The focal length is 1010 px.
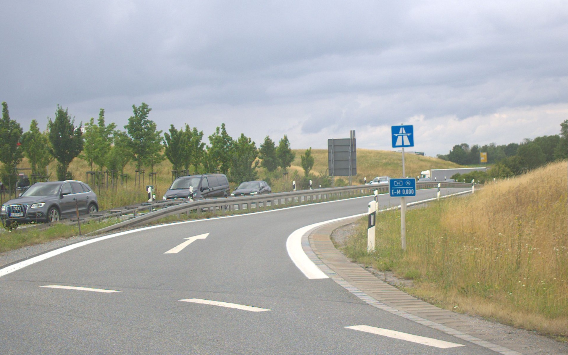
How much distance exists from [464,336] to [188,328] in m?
2.67

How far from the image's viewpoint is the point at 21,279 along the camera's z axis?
1556cm

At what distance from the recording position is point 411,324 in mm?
9904

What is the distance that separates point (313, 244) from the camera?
852 inches

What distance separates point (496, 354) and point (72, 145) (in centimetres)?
5839

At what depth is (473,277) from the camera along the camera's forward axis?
1340cm

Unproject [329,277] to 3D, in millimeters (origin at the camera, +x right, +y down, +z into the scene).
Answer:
(680, 1482, 14671)

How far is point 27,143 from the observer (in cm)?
6000

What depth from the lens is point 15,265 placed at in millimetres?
17811

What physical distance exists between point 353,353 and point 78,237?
18.7 meters

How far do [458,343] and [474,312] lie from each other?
1960 mm

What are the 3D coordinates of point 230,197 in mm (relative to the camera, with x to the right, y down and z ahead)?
(-2352, 1053, 46446)

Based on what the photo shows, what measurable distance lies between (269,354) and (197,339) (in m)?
1.18

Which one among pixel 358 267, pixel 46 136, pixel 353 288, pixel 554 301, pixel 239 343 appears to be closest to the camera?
pixel 239 343

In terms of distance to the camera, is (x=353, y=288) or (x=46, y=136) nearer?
(x=353, y=288)

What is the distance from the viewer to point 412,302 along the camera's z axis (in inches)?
458

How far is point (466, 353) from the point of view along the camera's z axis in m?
8.43

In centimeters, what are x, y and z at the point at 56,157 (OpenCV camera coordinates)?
(-1687, -120, 7594)

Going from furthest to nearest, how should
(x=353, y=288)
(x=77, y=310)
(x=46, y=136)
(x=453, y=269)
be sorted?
1. (x=46, y=136)
2. (x=453, y=269)
3. (x=353, y=288)
4. (x=77, y=310)

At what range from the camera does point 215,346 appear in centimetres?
879

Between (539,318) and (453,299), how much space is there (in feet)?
7.08

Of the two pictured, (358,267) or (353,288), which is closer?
(353,288)

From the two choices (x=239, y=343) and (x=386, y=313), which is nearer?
(x=239, y=343)
